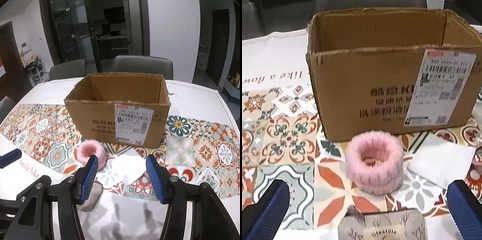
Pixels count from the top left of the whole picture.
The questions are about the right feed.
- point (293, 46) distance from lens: 563 mm.
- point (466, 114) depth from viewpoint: 325 mm.
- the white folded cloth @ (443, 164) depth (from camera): 294 mm.
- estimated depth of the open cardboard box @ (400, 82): 261 mm.
